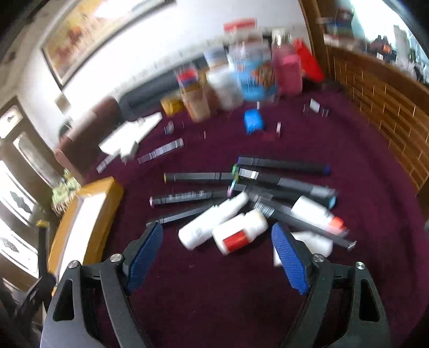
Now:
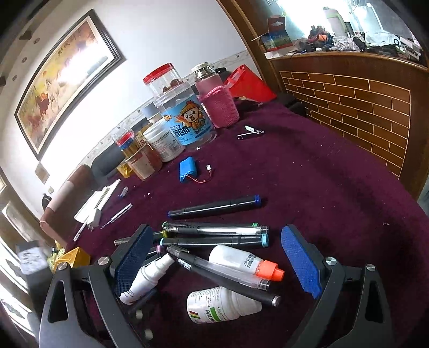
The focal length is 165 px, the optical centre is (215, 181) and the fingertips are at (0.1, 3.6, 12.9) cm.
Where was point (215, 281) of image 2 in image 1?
[297, 226]
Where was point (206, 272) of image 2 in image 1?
[288, 219]
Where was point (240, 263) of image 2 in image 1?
[321, 214]
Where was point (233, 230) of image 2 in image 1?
[310, 188]
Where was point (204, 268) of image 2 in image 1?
[289, 214]
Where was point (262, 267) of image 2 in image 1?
[334, 221]
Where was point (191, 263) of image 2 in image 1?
[274, 209]
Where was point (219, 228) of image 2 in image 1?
[296, 184]
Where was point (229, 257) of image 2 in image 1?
[312, 208]
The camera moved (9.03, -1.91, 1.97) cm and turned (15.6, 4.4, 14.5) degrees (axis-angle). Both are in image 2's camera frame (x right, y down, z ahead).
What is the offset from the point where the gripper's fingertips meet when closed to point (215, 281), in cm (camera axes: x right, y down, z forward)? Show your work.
Same point in image 1: (297, 226)
Lens distortion: too large to triangulate
Estimated depth ≈ 12.1 cm
Right of the camera ≈ 0.0 cm
Down from the camera ≈ 8.4 cm
From the fingertips = (right, down, depth) − fingertips = (0.0, 8.4, 12.1) − (0.1, 3.6, 12.9) = (-0.1, 4.8, -0.8) cm
If I closed now, would that point be between the fingertips? no
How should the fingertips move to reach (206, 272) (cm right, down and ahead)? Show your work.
Same point in image 1: (288, 219)
Lens distortion: too large to triangulate
Estimated depth ≈ 13.3 cm
Right of the camera ≈ -0.8 cm
Down from the camera ≈ 8.3 cm
From the fingertips = (right, down, depth) − fingertips = (-0.8, 8.3, 13.3) − (0.1, 3.6, 12.9) = (-0.9, 4.7, 0.4) cm
If I closed now, would that point be between the fingertips? no
